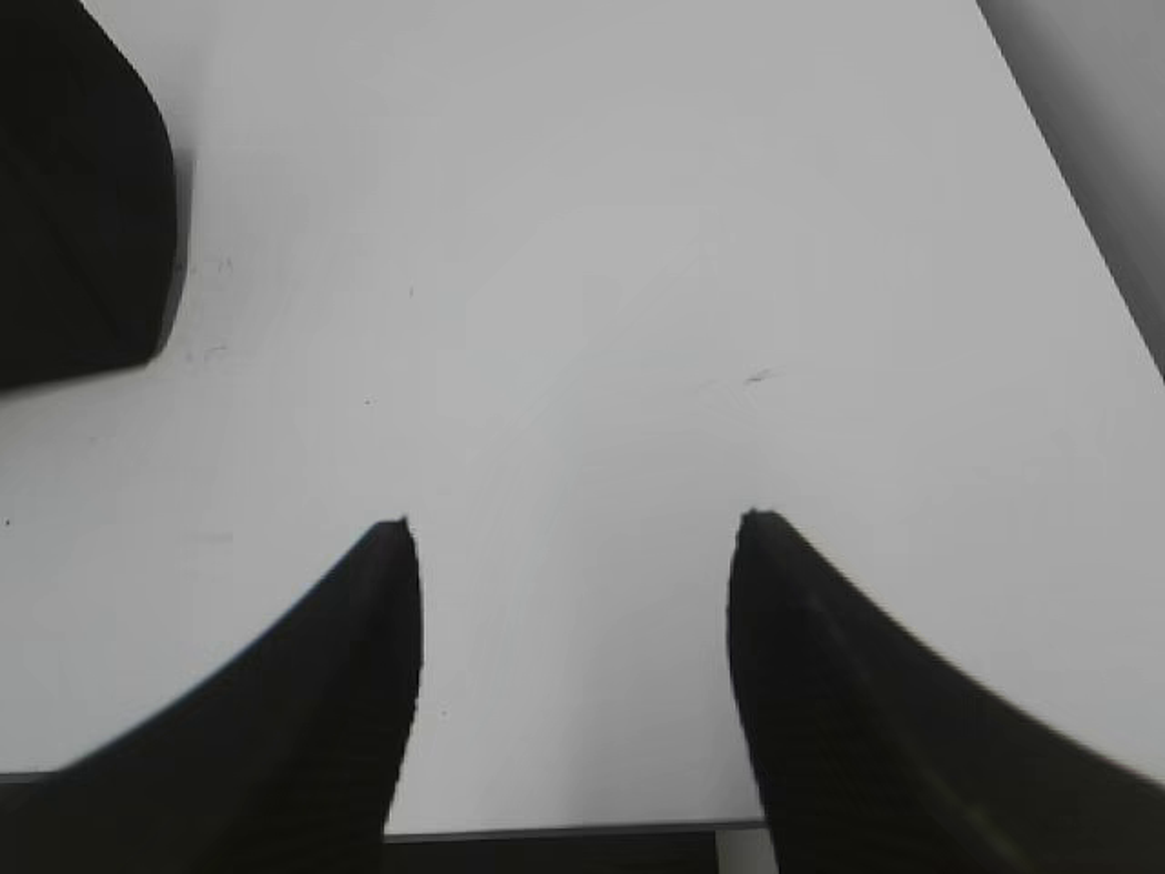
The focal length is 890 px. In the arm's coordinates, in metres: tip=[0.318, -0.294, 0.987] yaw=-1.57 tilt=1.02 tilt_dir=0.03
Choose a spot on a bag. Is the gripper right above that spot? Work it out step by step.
Bag: at (73, 201)
Where the gripper would land: (598, 838)
Offset right in the picture ≈ -0.202 m
Offset up in the picture ≈ 0.222 m
Picture right, in the arm's axes = (cos(yaw), sin(yaw)) = (cos(-1.57), sin(-1.57)) = (0.001, -1.000)
Picture up, in the arm's axes = (-sin(yaw), cos(yaw)) = (1.000, 0.001)
Move = offset right × picture right + offset up × picture up = -0.202 × (0.001, -1.000) + 0.222 × (1.000, 0.001) = (0.222, 0.202) m
Target = tip + move = (0.318, -0.294) + (0.222, 0.202) = (0.540, -0.092) m
Distance to move = √(0.222² + 0.202²) = 0.300 m
Lined up (within 0.02 m)? 0.300 ≥ 0.02, so no
